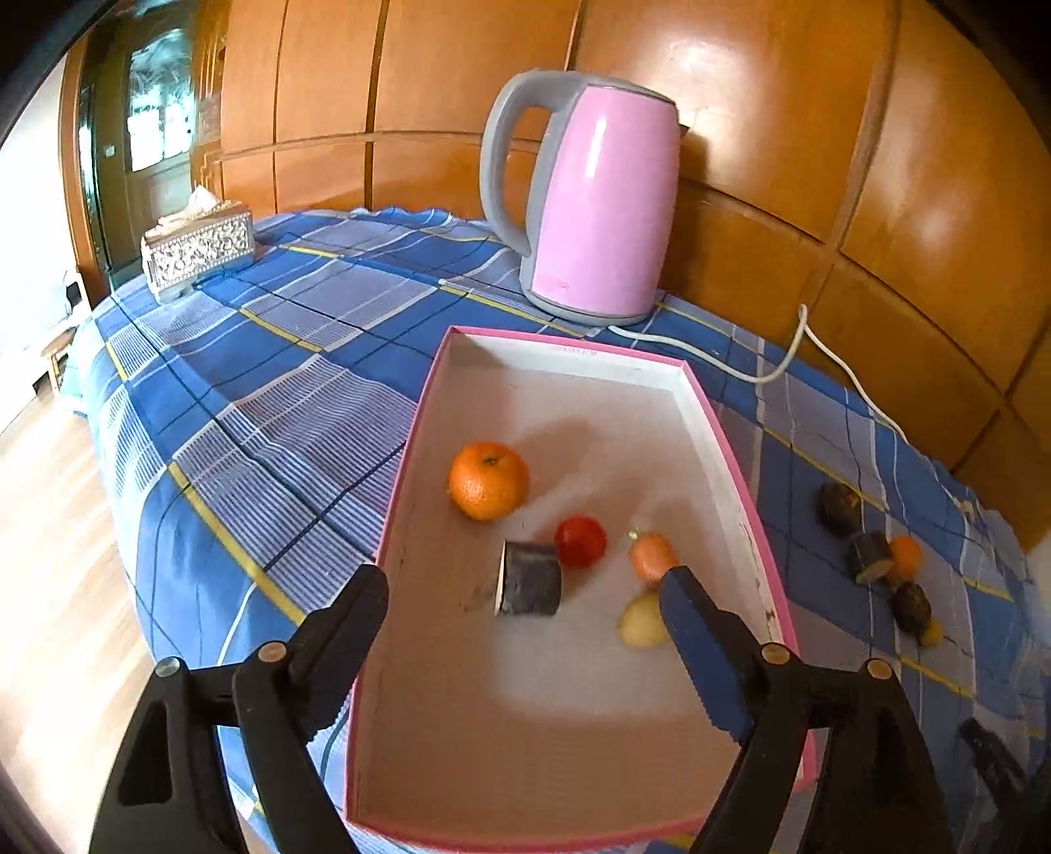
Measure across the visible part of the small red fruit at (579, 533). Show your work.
True span ≈ 2.6 cm
Edge pixels: (573, 515), (590, 567)
Span in pixels = √((590 − 573)² + (567 − 515)²) = 55 px
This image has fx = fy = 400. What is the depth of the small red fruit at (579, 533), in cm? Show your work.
Depth = focal length × true span ÷ span in pixels = 400 × 2.6 ÷ 55 = 18.9 cm
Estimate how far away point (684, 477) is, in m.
0.247
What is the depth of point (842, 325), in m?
0.384
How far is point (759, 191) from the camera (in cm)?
34.9
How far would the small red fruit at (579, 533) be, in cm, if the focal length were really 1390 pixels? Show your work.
Depth = focal length × true span ÷ span in pixels = 1390 × 2.6 ÷ 55 = 65.7 cm
